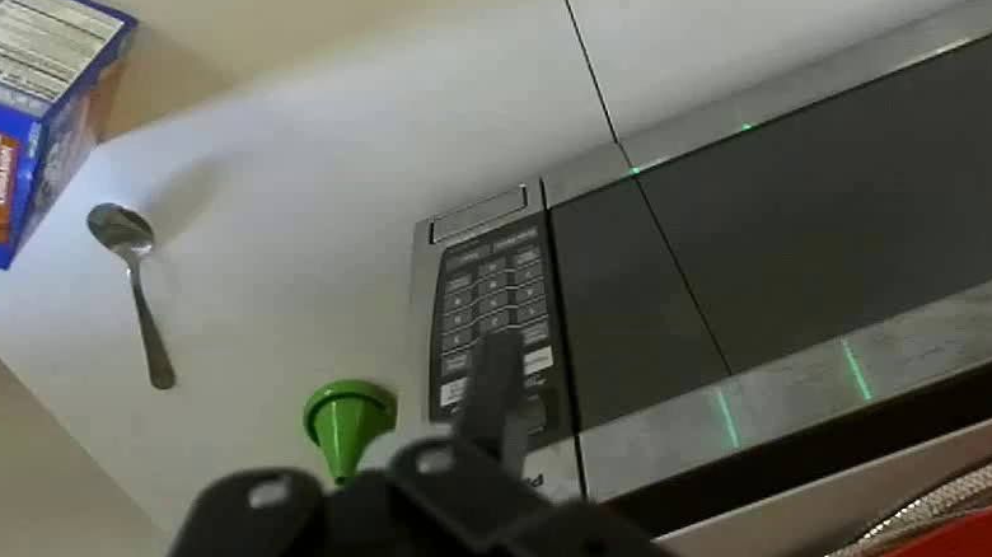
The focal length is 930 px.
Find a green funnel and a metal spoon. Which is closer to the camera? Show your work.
Green funnel: at (347, 406), depth ≈ 68.8 cm
Metal spoon: at (121, 228), depth ≈ 59.9 cm
Comparison: 59.9 < 68.8
Closer to the camera: metal spoon
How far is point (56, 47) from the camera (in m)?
0.461
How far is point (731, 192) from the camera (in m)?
0.511
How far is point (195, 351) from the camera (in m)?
0.668
